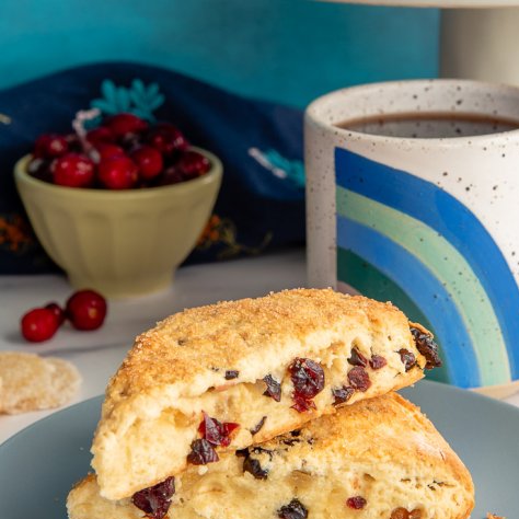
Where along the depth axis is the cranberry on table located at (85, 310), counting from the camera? I'd say 0.745 m.
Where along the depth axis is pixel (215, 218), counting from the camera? I'd say 0.816 m.
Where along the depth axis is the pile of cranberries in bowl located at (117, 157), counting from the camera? I'd say 0.747 m.
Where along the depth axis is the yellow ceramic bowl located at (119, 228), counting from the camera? I'd say 0.753 m.
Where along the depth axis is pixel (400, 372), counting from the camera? I'd say 0.596 m.
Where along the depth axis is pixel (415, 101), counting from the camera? I'd say 0.701 m.
